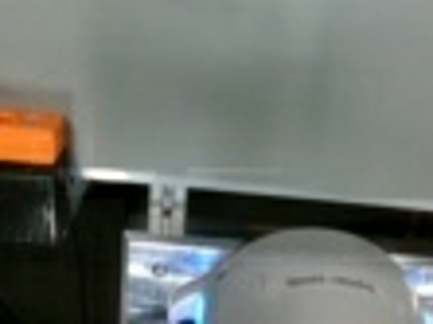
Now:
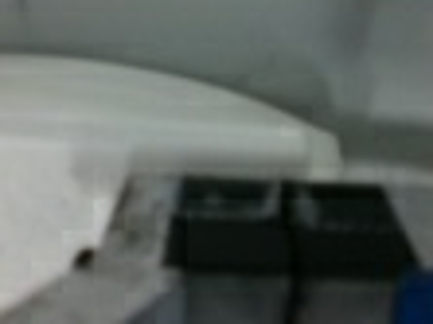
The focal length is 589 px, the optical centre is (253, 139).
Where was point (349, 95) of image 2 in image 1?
out of view
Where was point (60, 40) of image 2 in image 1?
out of view
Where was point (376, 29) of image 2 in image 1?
out of view
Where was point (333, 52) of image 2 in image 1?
out of view
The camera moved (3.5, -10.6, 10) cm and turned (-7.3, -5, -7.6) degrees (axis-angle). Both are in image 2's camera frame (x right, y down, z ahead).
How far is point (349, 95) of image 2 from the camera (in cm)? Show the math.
Match in image 1: out of view, so can't triangulate
Depth by eye: about 7.9 cm
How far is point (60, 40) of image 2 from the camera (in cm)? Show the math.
Match in image 1: out of view, so can't triangulate
Depth by eye: about 7.9 cm
